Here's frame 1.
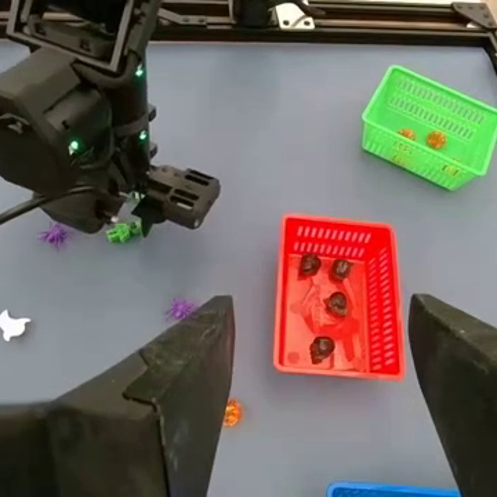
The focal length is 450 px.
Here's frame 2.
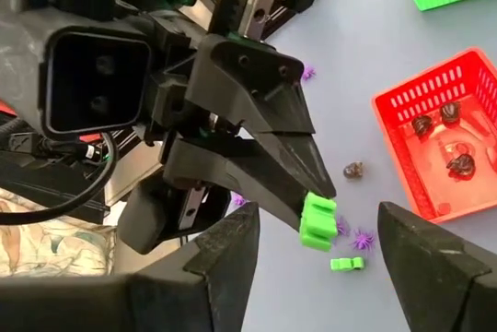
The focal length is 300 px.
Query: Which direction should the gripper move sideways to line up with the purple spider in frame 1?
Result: left
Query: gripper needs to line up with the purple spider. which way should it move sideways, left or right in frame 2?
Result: right
